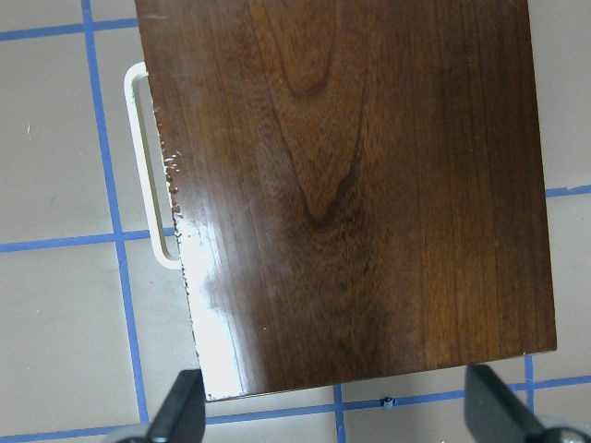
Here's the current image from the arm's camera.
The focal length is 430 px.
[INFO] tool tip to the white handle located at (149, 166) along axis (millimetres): 206
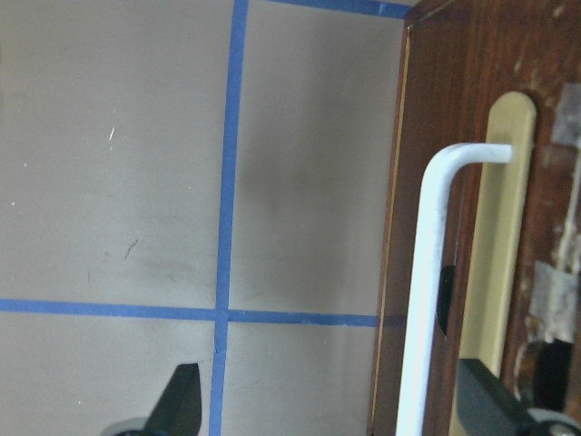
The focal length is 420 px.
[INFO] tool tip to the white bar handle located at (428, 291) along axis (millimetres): 24
